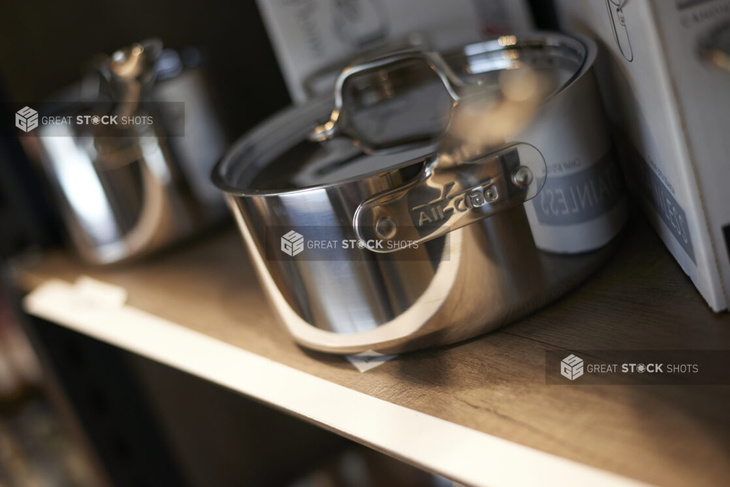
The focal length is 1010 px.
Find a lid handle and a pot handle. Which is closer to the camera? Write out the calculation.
Lid handle: pixel (376, 66), depth ≈ 55.6 cm
Pot handle: pixel (450, 196), depth ≈ 47.6 cm
Compare the depths: 47.6 < 55.6
Closer to the camera: pot handle
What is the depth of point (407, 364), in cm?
52.0
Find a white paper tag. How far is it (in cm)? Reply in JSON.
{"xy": [100, 292], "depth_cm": 75.3}
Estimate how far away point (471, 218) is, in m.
0.480
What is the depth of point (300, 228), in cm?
50.0
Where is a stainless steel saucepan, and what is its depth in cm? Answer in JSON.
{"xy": [428, 194], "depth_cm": 47.7}
